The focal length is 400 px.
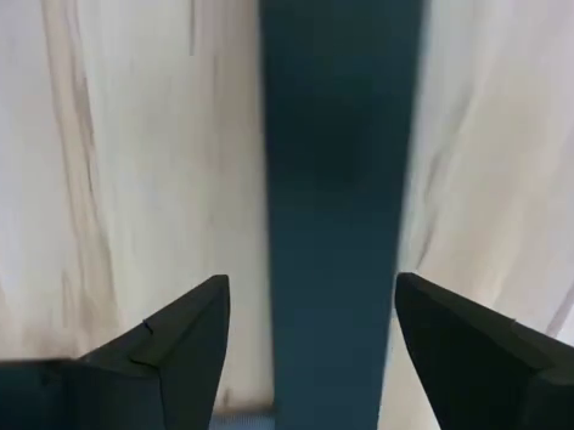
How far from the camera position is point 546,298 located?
152 millimetres

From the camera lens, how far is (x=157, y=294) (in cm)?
14.6

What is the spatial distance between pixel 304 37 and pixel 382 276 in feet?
0.268

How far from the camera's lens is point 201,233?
0.135m

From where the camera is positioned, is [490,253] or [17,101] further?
[490,253]

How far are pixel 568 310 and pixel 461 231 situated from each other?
0.201ft

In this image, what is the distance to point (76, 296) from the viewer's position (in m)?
0.144

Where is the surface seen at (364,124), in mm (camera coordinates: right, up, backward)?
(23, 27, -117)

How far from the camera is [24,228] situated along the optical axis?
0.430ft

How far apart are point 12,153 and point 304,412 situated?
14.9 cm

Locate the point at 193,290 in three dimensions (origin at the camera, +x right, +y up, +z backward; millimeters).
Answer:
(-21, -17, -90)

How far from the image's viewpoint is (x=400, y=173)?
0.124 m

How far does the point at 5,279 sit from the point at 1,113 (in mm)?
63

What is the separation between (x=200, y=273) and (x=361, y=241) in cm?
5.9

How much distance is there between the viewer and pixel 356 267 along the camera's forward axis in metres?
0.138

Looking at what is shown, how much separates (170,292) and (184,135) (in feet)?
0.197

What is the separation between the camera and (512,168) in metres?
0.129

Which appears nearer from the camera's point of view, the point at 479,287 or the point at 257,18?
the point at 257,18

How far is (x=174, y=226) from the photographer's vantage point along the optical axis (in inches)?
5.23

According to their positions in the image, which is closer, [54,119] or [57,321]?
[54,119]

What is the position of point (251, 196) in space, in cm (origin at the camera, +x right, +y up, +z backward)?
(-1.2, 0.6, -13.1)
